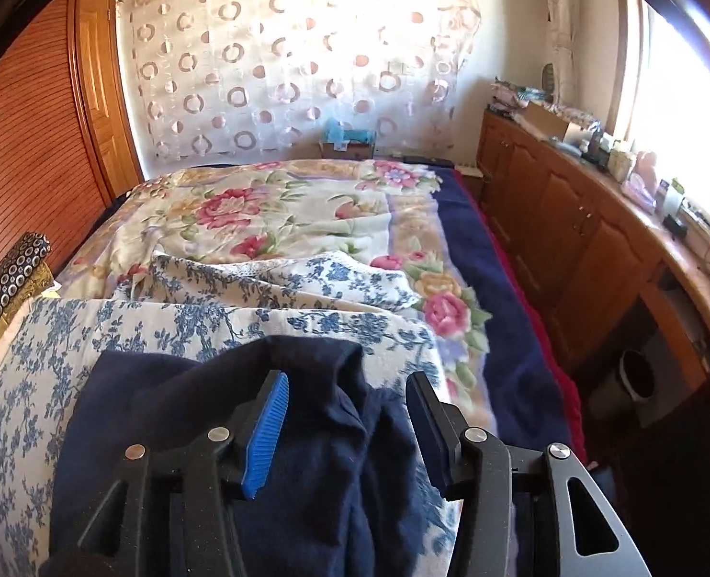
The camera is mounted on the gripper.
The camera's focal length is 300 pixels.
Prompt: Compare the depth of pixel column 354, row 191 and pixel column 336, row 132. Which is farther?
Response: pixel column 336, row 132

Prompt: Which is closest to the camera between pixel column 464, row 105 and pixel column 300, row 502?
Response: pixel column 300, row 502

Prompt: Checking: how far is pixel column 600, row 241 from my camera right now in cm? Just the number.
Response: 86.7

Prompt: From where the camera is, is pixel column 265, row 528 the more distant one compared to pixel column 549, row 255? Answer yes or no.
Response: No.

